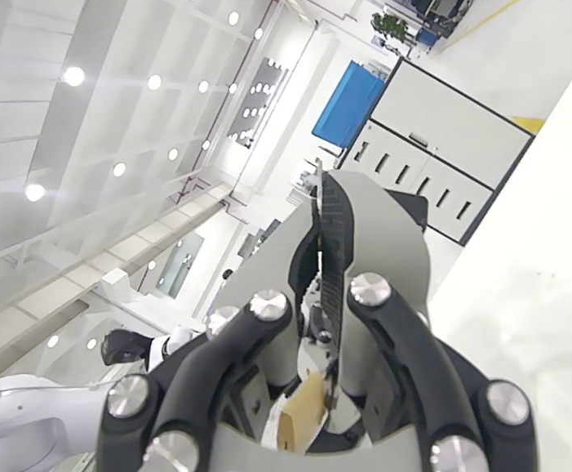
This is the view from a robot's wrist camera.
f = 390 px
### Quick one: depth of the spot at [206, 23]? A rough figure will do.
The depth is 511 centimetres.

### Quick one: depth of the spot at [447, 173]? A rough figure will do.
The depth is 205 centimetres.

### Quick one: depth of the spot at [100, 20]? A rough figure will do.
The depth is 364 centimetres.

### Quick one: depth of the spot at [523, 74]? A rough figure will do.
The depth is 286 centimetres.

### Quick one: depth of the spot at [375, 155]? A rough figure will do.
The depth is 213 centimetres.

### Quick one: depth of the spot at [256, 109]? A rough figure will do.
The depth is 659 centimetres.

